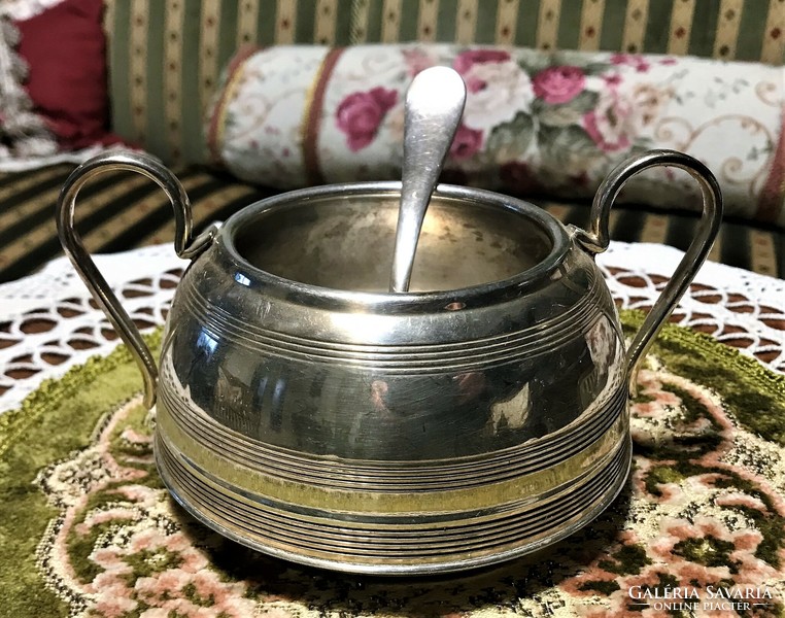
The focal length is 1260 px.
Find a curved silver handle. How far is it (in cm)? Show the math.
Pixel: (90, 266)
Edges: (118, 152), (147, 406)
Apparent size = sqrt((147 - 118)^2 + (406 - 152)^2) = 256 px
Actual size: about 5.9 cm
Distance = focal length * actual size / apparent size = 1260 * 5.9 / 256 = 29.0 cm
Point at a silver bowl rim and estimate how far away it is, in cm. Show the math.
Pixel: (395, 299)
Edges: (222, 246), (568, 249)
Apparent size = sqrt((568 - 222)^2 + (249 - 246)^2) = 346 px
Actual size: about 7.7 cm
Distance = focal length * actual size / apparent size = 1260 * 7.7 / 346 = 28.0 cm
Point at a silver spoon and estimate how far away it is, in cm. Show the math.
Pixel: (424, 158)
Edges: (398, 292), (443, 67)
Apparent size = sqrt((443 - 398)^2 + (292 - 67)^2) = 229 px
Actual size: about 5.7 cm
Distance = focal length * actual size / apparent size = 1260 * 5.7 / 229 = 31.4 cm
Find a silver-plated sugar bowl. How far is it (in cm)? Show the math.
Pixel: (393, 372)
Edges: (140, 362), (635, 377)
Apparent size = sqrt((635 - 140)^2 + (377 - 362)^2) = 495 px
Actual size: about 10.5 cm
Distance = focal length * actual size / apparent size = 1260 * 10.5 / 495 = 26.7 cm
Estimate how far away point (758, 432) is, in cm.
33.1
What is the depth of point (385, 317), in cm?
26.2
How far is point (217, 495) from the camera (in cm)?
27.4
